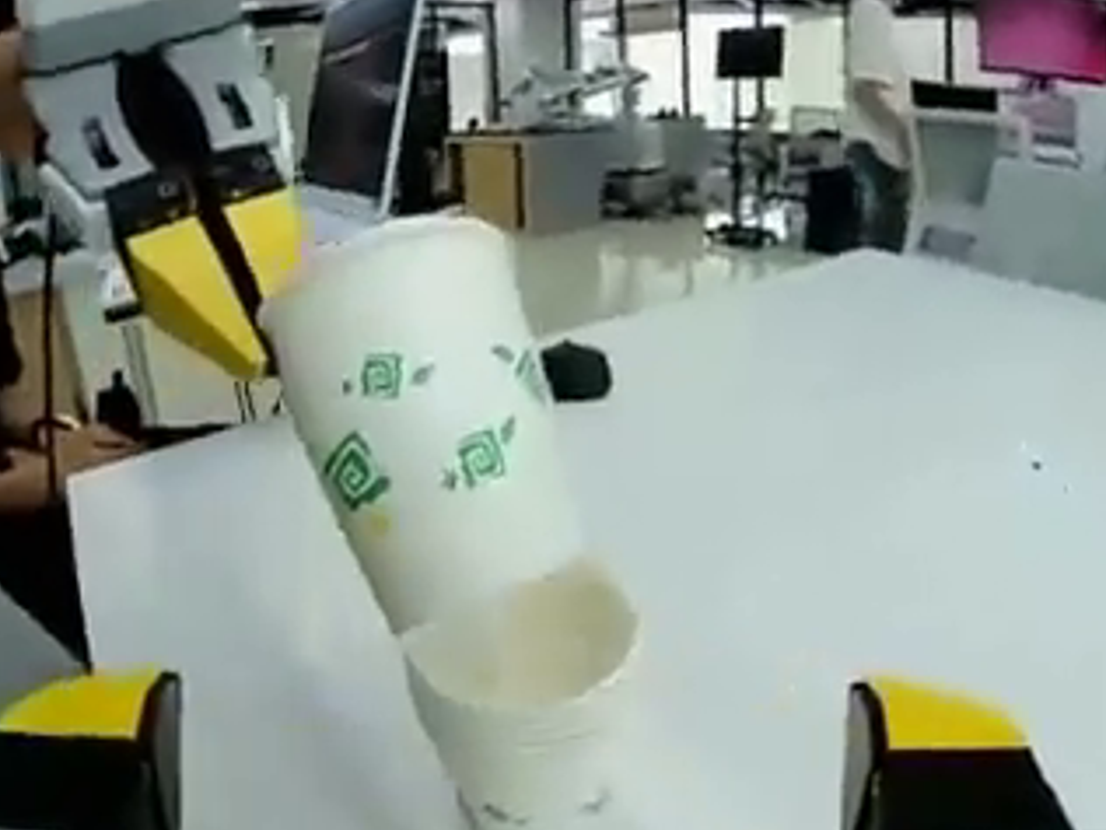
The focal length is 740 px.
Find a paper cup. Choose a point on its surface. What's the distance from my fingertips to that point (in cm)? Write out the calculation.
Where the fingertips would meet: pixel (569, 628), depth ≈ 12.8 cm
Paper cup: pixel (400, 323), depth ≈ 15.9 cm
Forward = object depth - fingertip depth = 15.9 - 12.8 = 3.1 cm
Right of the fingertips ≈ -3.4 cm
Down from the fingertips ≈ -5.6 cm
Distance = √(forward² + right² + down²) = √(3.1² + (-3.4)² + (-5.6)²) = 7.2 cm
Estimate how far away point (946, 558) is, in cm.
37.5
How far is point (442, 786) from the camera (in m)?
0.265
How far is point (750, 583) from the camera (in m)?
0.383
